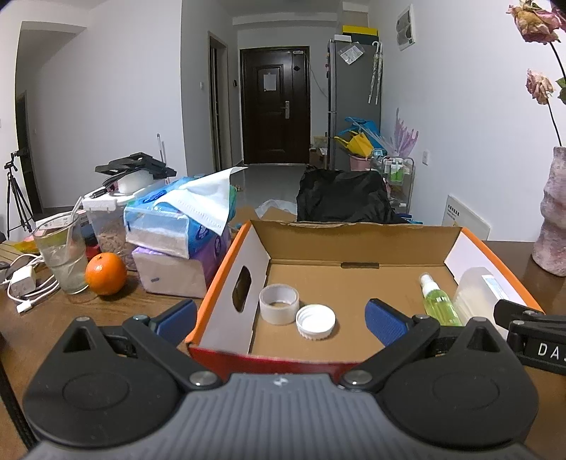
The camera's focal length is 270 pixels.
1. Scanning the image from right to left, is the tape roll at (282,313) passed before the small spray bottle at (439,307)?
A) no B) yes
A) no
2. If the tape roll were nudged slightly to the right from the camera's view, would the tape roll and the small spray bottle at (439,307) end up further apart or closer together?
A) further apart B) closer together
B) closer together
